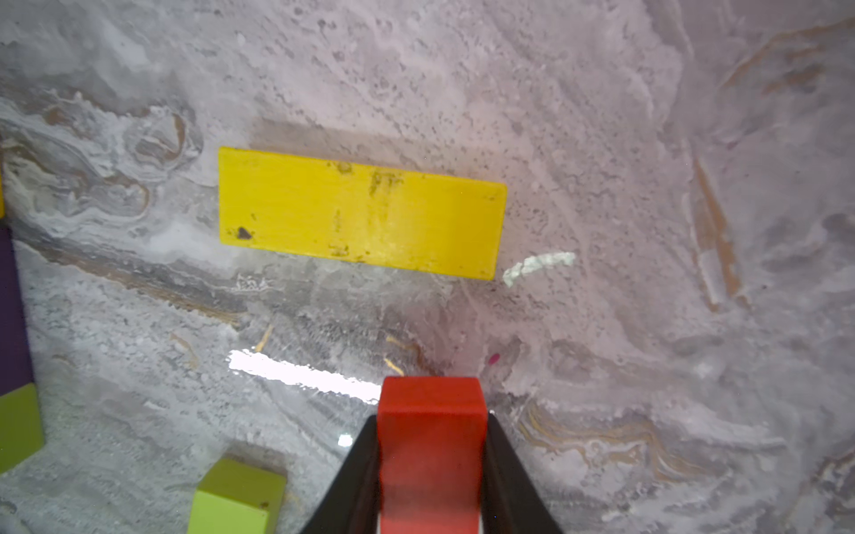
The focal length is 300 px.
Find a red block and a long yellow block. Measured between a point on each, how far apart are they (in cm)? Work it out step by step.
Red block: pixel (432, 410), depth ≈ 8.1 cm
Long yellow block: pixel (405, 219), depth ≈ 9.3 cm
Difference in the image plane ≈ 5.0 cm
Depth difference = 9.3 - 8.1 = 1.2 cm
Distance = √(difference in the image plane² + depth difference²) = √(5.0² + 1.2²) = 5.1 cm
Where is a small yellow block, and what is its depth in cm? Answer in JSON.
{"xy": [238, 495], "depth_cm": 11.6}
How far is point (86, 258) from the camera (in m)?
0.114
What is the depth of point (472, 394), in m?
0.086
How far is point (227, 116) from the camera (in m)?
0.103
